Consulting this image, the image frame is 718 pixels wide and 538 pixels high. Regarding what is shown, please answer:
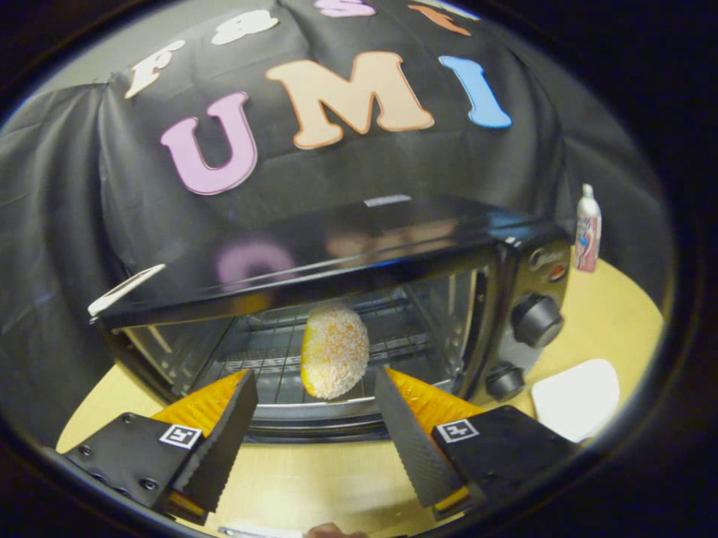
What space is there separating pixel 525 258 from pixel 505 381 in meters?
0.117

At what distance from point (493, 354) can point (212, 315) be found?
0.561ft

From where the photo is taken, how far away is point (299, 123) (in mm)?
472

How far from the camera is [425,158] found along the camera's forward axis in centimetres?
53.3

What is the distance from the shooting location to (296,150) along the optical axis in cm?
50.6

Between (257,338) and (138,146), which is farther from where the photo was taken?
(138,146)

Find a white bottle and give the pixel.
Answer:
[586,228]

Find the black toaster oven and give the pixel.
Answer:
[357,240]

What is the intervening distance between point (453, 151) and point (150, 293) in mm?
670

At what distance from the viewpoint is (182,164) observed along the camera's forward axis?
0.490 meters

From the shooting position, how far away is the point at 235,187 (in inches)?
21.18

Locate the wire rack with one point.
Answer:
(268,359)

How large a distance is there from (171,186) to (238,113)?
31.0cm

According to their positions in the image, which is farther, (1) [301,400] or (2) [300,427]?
(1) [301,400]

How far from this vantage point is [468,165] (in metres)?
0.543

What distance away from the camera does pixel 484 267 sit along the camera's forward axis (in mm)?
118

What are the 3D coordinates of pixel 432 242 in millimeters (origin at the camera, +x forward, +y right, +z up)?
(117, 37, 15)

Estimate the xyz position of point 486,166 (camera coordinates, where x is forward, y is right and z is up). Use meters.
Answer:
(0.543, 0.357, 0.316)

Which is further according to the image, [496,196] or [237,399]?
[496,196]

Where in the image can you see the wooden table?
(313,486)

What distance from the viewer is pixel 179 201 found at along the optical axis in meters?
0.537
